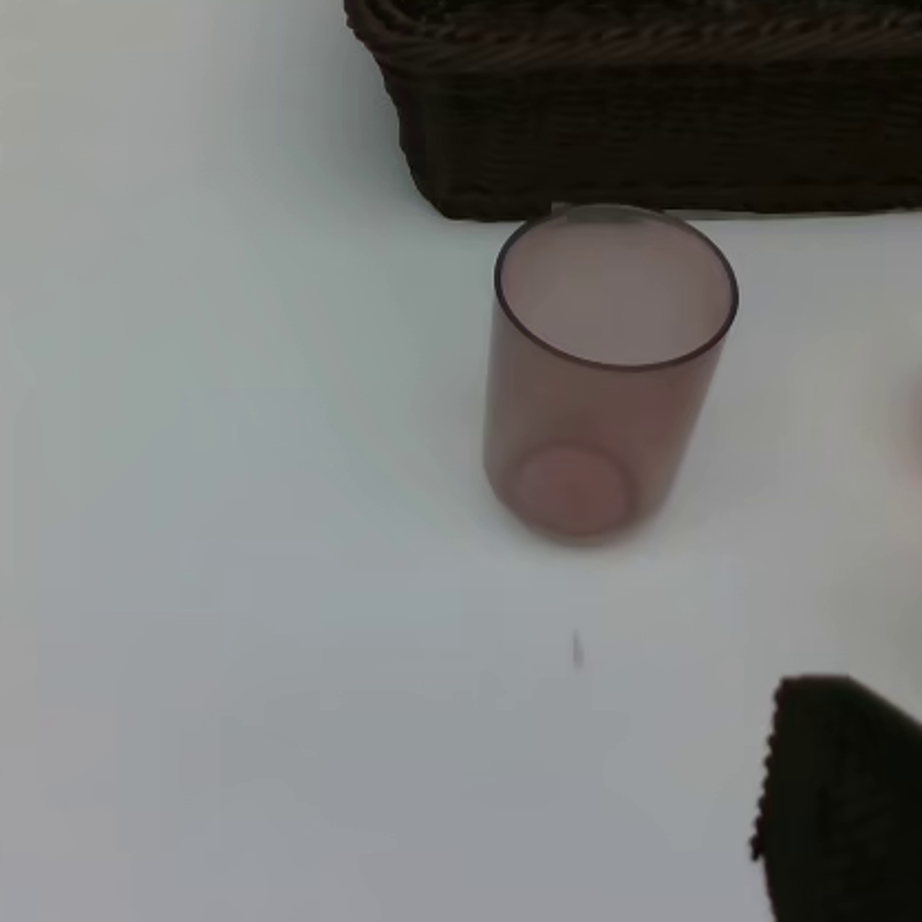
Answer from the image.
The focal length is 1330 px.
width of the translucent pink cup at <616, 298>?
The translucent pink cup at <616, 298>: about 6.3 centimetres.

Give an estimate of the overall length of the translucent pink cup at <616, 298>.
Roughly 10.6 centimetres at its longest.

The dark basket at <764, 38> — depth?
Close to 45.2 centimetres.

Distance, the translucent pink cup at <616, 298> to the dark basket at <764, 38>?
11.7 centimetres or so.

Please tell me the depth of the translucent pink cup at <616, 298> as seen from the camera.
40.7 centimetres or so.

